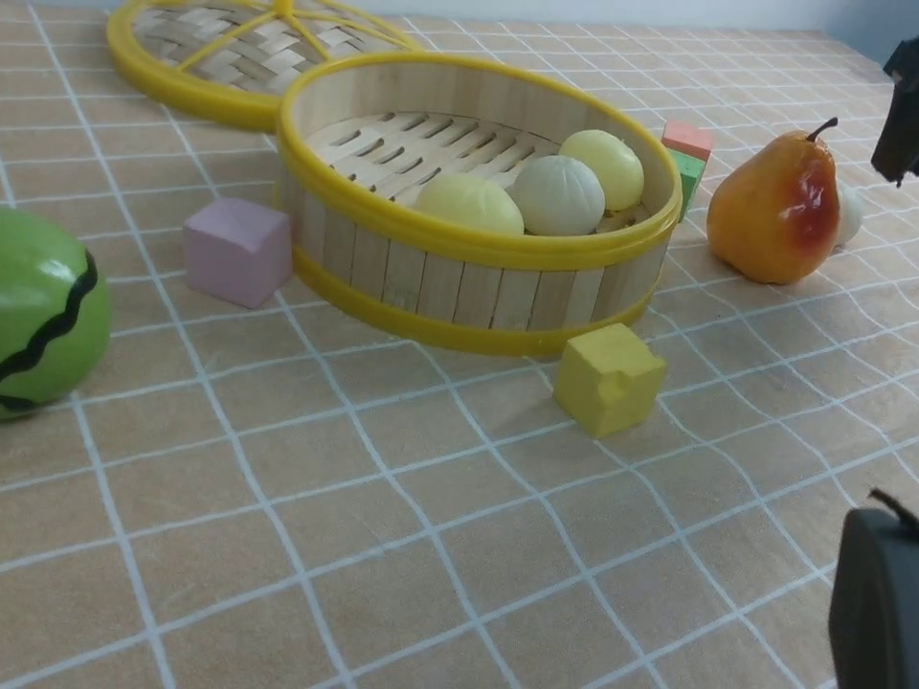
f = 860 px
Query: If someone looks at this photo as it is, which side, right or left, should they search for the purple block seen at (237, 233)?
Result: left
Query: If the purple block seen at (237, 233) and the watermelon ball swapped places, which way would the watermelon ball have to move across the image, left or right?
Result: right
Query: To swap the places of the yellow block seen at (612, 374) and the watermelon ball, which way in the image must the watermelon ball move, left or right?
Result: right
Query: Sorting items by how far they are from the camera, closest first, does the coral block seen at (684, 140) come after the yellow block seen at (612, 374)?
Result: yes
